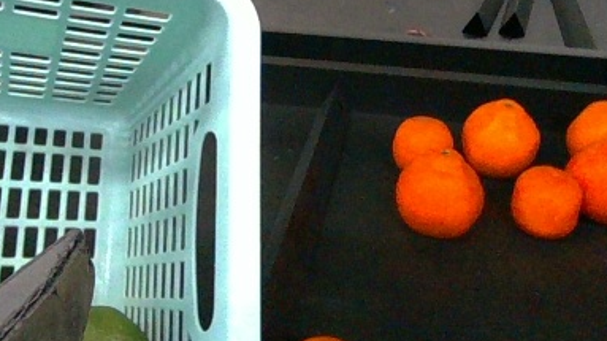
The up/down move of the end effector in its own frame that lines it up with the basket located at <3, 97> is 156 mm down.
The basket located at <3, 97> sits 419 mm from the gripper's fingertips.
